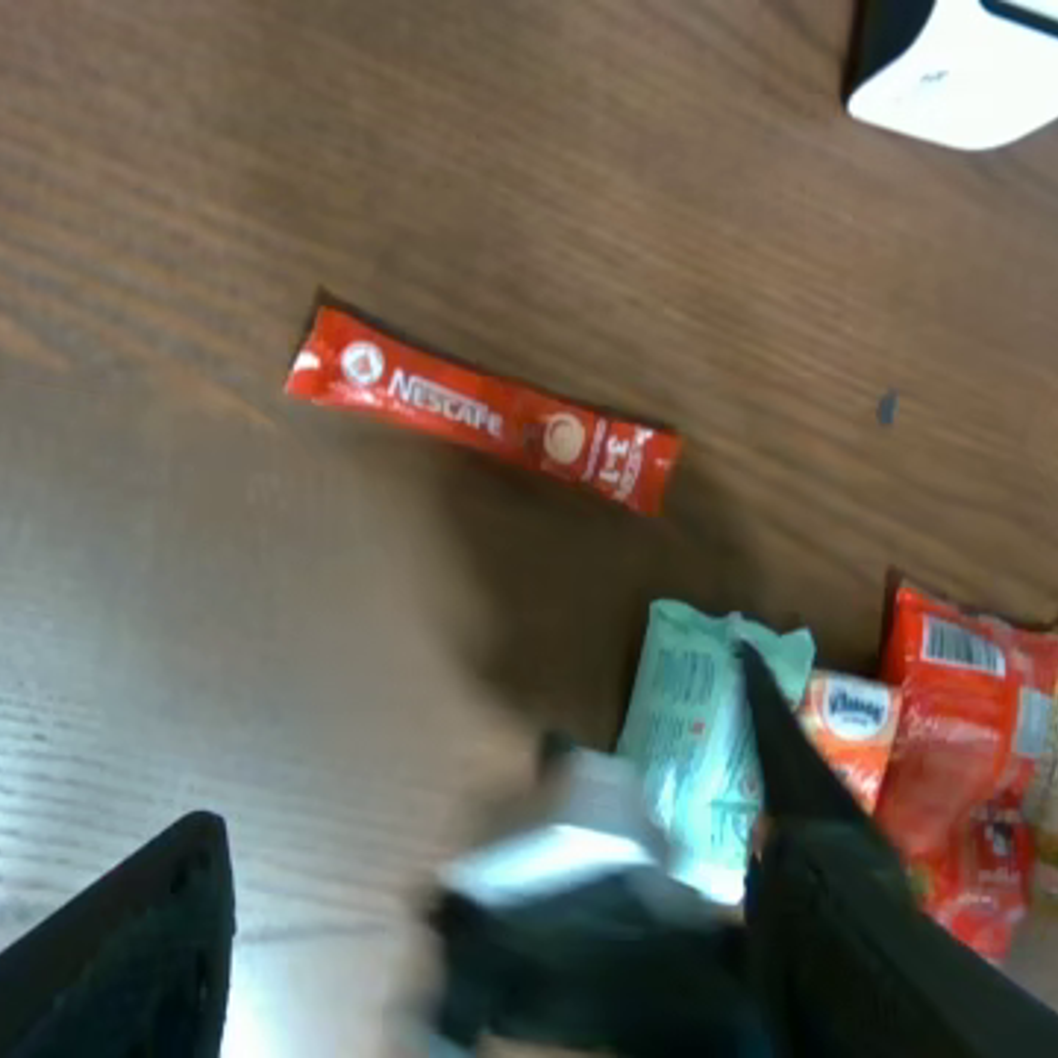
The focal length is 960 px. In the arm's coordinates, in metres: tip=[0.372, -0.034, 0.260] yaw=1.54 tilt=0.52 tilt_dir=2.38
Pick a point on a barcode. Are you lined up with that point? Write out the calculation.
Barcode: at (950, 645)
Going straight down, the gripper lands at: (220, 566)
Offset right in the picture ~ 0.315 m
Offset up in the picture ~ -0.042 m
Picture right, in the arm's axes = (cos(yaw), sin(yaw)) = (cos(1.54), sin(1.54)) = (0.031, 1.000)
Picture up, in the arm's axes = (-sin(yaw), cos(yaw)) = (-1.000, 0.031)
Move = offset right * picture right + offset up * picture up = 0.315 * (0.031, 1.000) + (-0.042) * (-1.000, 0.031) = (0.052, 0.314) m
New position = tip + move = (0.372, -0.034) + (0.052, 0.314) = (0.424, 0.280) m
Length of the move = sqrt(0.052**2 + 0.314**2) = 0.318 m
Lined up (within 0.02 m)? 0.318 >= 0.02, so no
